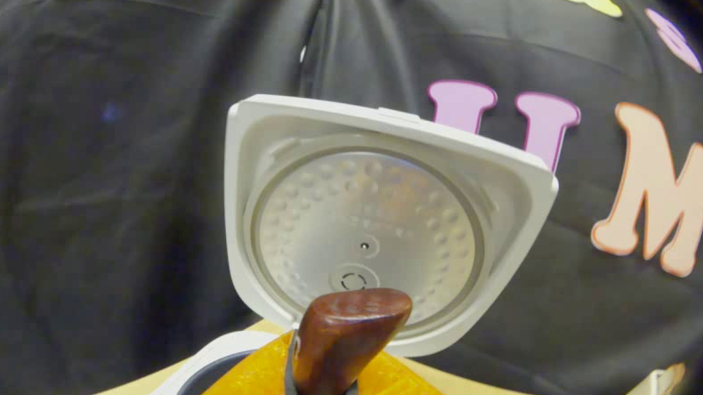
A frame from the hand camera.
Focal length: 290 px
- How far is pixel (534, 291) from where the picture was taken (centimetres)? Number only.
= 48.7
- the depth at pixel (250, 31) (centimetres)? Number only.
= 47.3
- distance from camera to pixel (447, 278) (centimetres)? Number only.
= 19.8
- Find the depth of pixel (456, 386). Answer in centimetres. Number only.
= 38.7
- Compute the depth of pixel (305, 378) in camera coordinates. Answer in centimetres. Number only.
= 8.0
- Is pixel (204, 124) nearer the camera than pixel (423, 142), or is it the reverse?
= pixel (423, 142)
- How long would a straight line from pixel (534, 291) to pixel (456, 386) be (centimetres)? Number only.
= 27.3
